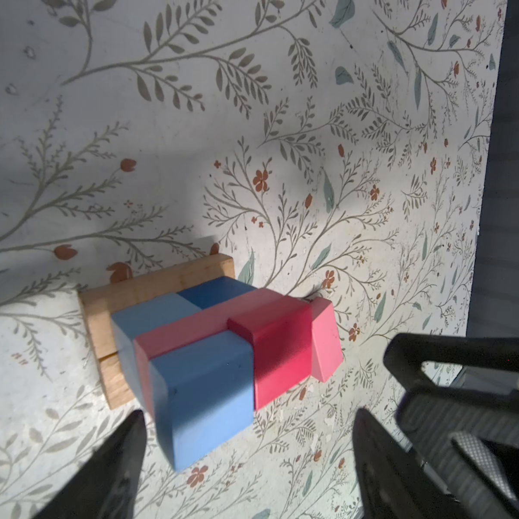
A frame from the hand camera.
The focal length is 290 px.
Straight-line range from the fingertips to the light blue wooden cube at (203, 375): 2.5 centimetres.
